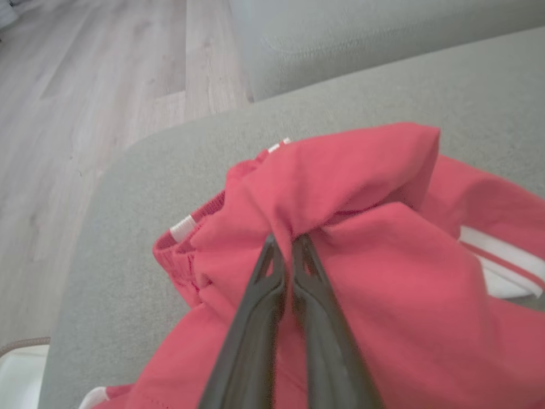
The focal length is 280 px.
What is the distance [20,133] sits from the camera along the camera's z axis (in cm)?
117.1

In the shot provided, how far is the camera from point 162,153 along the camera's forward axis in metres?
0.317

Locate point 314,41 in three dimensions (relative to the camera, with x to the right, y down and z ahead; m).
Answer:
(0.067, -0.256, 0.439)

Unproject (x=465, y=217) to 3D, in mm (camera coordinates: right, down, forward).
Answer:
(97, 7, 133)

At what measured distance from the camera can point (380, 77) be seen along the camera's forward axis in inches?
11.86

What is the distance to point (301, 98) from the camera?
0.314m

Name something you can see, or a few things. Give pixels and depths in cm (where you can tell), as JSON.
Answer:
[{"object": "striped hem", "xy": [508, 261], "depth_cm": 13.1}, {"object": "elastic waistband", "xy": [191, 227]}]

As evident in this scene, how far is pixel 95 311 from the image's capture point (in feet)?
0.730

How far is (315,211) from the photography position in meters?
0.095

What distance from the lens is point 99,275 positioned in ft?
0.793

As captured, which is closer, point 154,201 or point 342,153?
point 342,153

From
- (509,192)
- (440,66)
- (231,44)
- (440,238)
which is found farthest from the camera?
(231,44)

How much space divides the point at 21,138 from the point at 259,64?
3.876 ft

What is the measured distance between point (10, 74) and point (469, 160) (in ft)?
7.407

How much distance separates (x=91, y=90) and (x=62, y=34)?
97.4 cm

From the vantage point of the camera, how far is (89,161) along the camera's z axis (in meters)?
0.960

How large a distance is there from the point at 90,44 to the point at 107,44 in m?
0.148

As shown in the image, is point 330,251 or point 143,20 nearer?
point 330,251
